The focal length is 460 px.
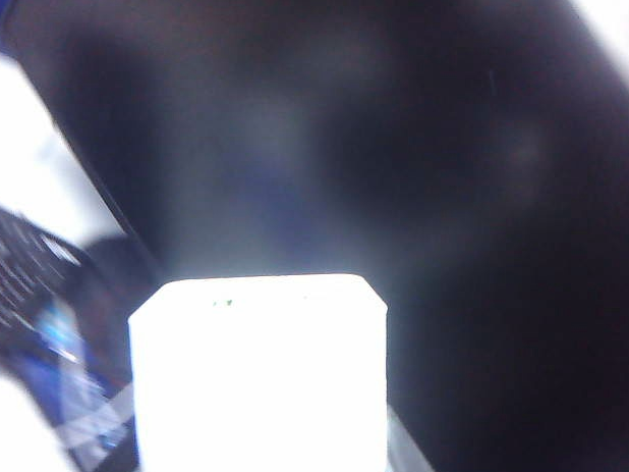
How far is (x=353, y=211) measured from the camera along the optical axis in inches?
11.89

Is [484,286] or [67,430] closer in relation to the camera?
[484,286]

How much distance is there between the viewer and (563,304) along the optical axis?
259 millimetres

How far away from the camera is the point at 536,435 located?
0.944 feet

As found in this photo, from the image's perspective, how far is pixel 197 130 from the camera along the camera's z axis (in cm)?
34.5

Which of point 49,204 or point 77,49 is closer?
point 77,49

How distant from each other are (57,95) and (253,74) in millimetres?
211

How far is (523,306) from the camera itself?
0.885ft

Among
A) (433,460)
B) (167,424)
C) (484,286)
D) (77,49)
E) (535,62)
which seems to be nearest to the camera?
(167,424)

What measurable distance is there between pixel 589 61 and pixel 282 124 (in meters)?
0.177

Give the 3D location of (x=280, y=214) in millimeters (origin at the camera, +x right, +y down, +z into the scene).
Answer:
(-24, -15, 330)

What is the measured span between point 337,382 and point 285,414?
0.034 ft

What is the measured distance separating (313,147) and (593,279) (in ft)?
0.587

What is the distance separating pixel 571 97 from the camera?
22.9 cm

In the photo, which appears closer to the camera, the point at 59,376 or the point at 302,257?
the point at 302,257

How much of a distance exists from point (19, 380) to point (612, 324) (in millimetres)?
459

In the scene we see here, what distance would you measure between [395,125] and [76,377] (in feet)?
1.258

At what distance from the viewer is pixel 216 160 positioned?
1.129ft

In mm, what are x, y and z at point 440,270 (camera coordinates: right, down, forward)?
(78, 21, 286)

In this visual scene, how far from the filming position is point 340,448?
0.081 m

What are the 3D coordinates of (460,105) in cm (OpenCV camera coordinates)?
(8.0, -7.2, 25.4)

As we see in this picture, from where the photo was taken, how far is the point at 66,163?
22.76 inches

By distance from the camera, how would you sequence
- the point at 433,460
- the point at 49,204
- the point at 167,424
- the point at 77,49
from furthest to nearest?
1. the point at 49,204
2. the point at 77,49
3. the point at 433,460
4. the point at 167,424
